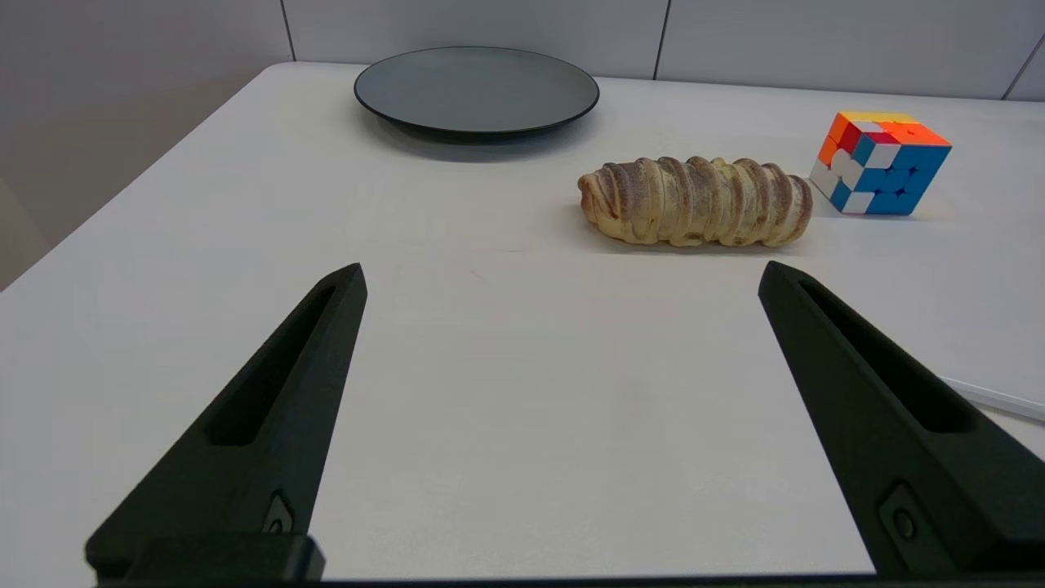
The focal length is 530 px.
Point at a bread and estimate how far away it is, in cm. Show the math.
Pixel: (695, 200)
Endpoints: (580, 202), (813, 202)
Apparent span = 813 - 580 = 233 px
Physical span ≈ 14.5 cm
Distance from the camera = focal length · physical span / apparent span = 530 · 14.5 / 233 = 33.0 cm
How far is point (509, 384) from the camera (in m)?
0.25
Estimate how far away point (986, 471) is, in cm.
6.8
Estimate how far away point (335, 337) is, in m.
0.10
